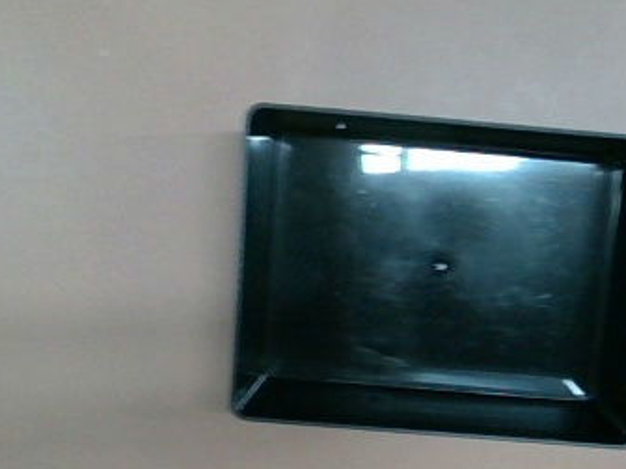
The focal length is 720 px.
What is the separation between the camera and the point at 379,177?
0.633 meters

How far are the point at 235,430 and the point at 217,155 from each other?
0.250 m

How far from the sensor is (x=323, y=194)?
64.1cm

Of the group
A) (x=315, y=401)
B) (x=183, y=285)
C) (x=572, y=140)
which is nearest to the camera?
(x=572, y=140)

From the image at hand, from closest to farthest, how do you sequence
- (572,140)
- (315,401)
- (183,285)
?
1. (572,140)
2. (315,401)
3. (183,285)

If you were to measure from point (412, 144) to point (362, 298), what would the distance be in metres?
0.142

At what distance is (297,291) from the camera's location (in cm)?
64.8

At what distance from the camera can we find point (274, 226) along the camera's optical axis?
0.648 metres

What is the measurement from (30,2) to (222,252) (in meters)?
0.267

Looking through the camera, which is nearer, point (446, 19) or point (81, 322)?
point (446, 19)

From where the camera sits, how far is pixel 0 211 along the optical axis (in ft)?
2.235

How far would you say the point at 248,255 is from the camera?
62.2 cm

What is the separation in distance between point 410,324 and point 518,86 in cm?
22.7

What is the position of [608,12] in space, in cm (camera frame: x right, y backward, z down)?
(25.0, -60.0, -18.9)

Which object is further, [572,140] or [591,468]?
[591,468]

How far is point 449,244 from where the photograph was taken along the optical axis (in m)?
0.628

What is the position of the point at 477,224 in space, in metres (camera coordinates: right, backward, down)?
(0.145, -0.624, -0.009)

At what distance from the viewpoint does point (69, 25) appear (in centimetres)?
66.3

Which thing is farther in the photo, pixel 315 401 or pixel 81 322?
pixel 81 322

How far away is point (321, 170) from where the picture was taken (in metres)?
0.640

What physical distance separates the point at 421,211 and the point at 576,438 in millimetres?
232

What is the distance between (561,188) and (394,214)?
148mm

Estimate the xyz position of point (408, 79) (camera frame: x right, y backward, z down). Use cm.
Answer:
(8.3, -62.6, -13.3)
